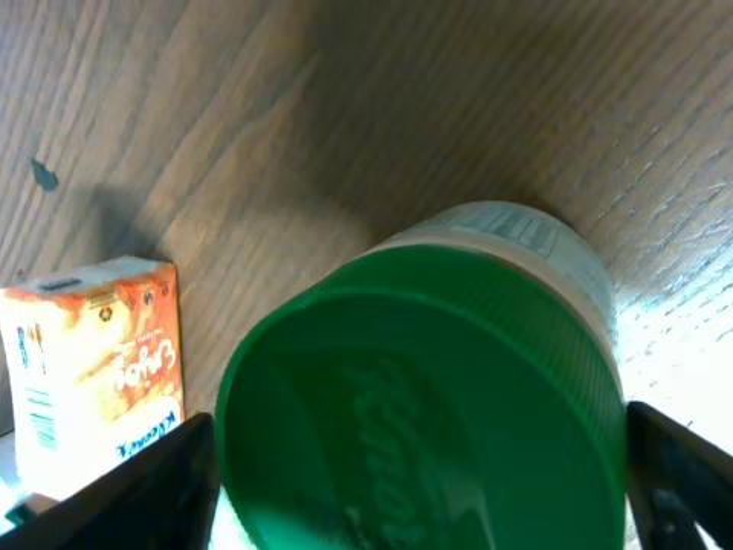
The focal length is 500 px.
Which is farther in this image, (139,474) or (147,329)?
(147,329)

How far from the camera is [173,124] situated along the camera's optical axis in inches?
7.17

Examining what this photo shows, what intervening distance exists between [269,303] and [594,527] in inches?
5.33

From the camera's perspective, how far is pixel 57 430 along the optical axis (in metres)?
0.167

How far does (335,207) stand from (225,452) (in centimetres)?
9.3

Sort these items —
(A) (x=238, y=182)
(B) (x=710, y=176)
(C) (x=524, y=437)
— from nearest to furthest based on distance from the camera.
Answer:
(C) (x=524, y=437), (B) (x=710, y=176), (A) (x=238, y=182)

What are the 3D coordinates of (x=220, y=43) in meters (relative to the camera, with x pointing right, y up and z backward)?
(-0.047, 0.076, -0.166)

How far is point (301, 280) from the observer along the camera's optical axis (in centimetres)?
17.5

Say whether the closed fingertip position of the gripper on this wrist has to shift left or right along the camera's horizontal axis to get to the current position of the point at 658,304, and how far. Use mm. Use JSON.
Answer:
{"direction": "right", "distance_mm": 71}

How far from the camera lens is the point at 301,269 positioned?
17.4 cm

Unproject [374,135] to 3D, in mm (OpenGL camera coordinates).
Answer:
(3, 42, -150)

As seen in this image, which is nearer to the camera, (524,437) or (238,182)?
(524,437)

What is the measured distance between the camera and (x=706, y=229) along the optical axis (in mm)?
118

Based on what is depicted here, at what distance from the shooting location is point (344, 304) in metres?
0.075

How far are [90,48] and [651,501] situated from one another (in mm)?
222

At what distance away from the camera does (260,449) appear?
8.5 cm

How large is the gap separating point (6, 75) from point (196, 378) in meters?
0.144

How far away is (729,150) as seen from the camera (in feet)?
0.366

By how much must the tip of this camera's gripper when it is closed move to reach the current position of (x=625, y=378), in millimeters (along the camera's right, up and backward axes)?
(66, 5, -41)

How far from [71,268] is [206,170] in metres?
0.091

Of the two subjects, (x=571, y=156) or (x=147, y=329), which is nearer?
(x=571, y=156)

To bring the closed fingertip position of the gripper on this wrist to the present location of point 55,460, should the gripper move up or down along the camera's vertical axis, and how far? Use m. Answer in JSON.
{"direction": "down", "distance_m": 0.027}

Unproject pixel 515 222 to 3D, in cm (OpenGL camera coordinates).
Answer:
(3.6, 1.3, -11.7)

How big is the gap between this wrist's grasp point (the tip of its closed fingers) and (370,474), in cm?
1.8

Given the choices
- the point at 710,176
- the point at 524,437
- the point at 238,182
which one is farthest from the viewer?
the point at 238,182

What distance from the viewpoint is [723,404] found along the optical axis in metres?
0.126

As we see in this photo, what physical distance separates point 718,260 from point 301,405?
11.0 cm
